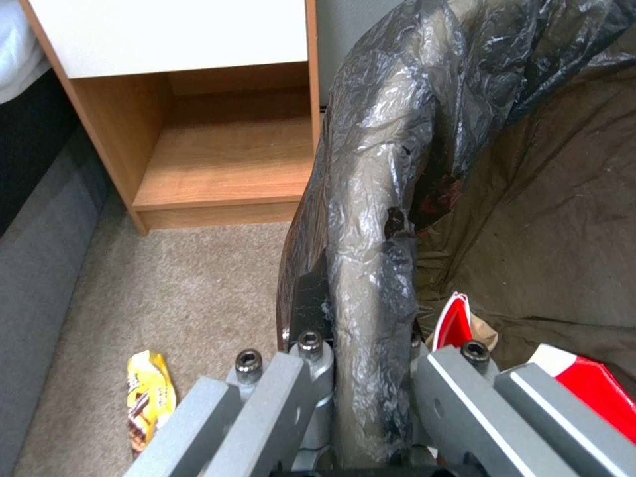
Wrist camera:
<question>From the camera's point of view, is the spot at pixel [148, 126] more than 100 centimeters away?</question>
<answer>nope</answer>
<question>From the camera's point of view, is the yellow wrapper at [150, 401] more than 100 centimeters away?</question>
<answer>nope</answer>
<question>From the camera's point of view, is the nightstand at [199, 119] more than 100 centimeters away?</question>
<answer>nope</answer>
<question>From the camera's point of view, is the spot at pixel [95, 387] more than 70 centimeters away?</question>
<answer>nope</answer>
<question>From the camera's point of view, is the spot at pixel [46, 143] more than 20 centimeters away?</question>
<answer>yep</answer>
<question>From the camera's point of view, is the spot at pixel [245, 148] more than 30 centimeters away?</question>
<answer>yep</answer>
